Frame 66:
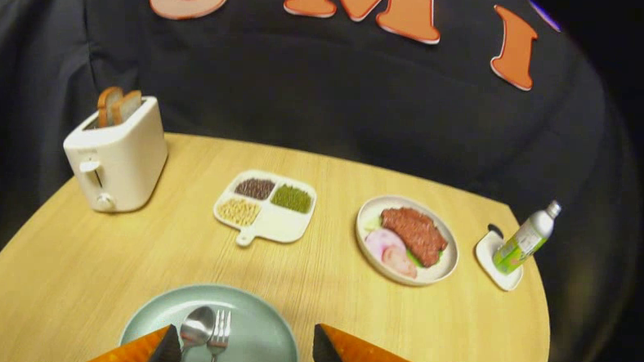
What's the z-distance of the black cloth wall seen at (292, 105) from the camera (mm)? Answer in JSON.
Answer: {"result_mm": 648}
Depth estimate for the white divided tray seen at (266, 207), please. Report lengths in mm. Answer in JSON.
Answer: {"result_mm": 451}
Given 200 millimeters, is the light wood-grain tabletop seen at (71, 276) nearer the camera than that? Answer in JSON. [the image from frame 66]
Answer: {"result": false}
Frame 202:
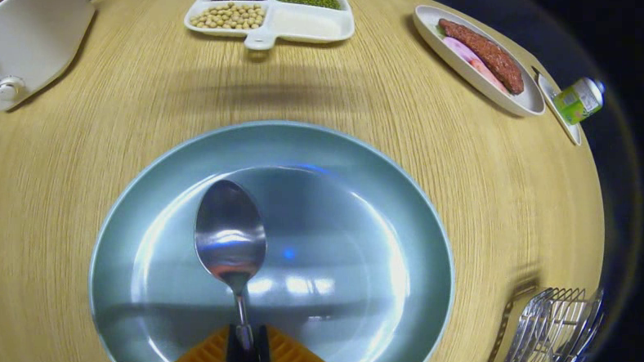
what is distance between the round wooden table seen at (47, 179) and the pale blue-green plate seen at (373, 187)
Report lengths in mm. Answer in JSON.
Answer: {"result_mm": 249}
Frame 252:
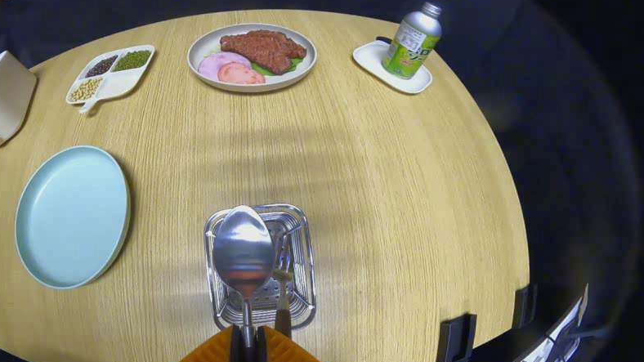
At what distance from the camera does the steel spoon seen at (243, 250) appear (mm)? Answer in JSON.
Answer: {"result_mm": 136}
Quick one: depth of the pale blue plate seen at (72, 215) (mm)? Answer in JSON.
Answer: {"result_mm": 230}
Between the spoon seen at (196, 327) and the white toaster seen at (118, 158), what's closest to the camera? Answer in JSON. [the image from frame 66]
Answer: {"result": "spoon"}
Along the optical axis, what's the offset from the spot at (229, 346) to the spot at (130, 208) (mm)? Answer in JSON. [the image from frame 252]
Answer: {"result_mm": 150}
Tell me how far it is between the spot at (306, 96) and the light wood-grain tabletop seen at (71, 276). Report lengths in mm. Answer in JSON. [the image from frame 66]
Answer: {"result_mm": 643}
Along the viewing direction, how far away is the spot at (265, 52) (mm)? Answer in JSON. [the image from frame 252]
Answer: {"result_mm": 372}
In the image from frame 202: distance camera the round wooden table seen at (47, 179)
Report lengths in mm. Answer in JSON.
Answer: {"result_mm": 132}
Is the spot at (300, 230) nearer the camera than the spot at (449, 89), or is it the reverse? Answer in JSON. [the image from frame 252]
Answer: {"result": "spot at (300, 230)"}
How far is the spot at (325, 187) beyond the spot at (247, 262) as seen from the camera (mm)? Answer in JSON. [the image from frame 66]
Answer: {"result_mm": 217}
